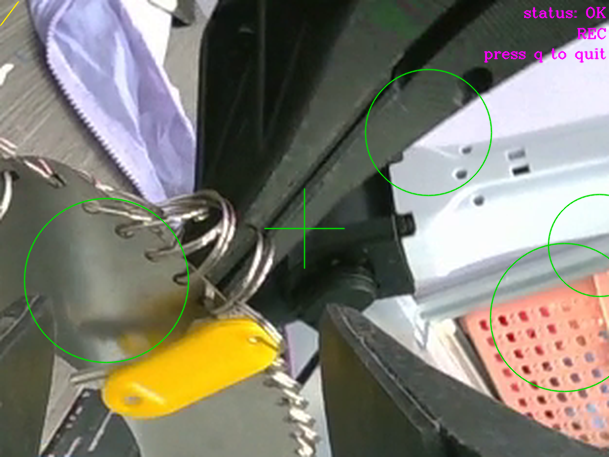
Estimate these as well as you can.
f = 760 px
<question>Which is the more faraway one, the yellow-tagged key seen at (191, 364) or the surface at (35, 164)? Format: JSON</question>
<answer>{"answer": "yellow-tagged key seen at (191, 364)"}</answer>
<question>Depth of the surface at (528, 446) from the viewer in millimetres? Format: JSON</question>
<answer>{"answer_mm": 81}</answer>
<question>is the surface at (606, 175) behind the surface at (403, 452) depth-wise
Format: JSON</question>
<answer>{"answer": true}</answer>
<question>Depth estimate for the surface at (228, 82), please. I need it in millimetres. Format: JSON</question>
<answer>{"answer_mm": 204}</answer>
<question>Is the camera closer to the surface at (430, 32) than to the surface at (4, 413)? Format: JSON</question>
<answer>{"answer": false}</answer>
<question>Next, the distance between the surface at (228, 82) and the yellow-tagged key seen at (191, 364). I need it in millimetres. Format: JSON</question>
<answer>{"answer_mm": 75}</answer>
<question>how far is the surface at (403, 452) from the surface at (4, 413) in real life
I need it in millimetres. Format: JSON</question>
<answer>{"answer_mm": 55}</answer>
